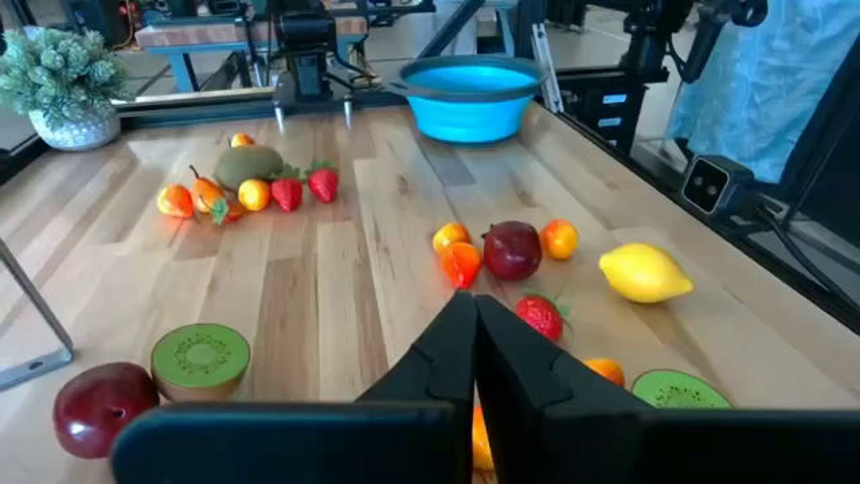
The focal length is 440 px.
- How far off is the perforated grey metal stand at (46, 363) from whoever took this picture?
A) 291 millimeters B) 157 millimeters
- A
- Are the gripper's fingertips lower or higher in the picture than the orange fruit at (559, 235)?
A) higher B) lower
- B
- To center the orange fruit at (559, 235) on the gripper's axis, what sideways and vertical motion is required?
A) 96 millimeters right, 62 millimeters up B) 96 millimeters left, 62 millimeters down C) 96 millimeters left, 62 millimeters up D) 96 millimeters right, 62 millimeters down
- D
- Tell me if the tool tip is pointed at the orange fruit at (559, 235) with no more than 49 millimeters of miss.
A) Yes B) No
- B
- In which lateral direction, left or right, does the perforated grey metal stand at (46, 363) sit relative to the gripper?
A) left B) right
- A
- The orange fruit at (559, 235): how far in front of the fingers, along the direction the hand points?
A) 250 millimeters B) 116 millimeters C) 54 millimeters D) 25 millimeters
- A
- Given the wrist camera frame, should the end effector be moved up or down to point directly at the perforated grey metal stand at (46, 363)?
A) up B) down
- B
